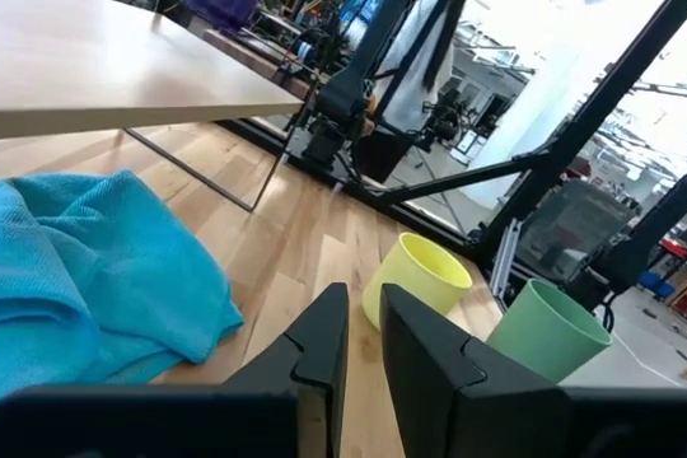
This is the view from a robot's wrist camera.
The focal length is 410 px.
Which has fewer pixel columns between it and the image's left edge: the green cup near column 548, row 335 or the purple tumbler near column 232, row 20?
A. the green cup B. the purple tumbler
B
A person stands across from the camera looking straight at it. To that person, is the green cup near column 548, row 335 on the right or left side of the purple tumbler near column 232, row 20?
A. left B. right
A
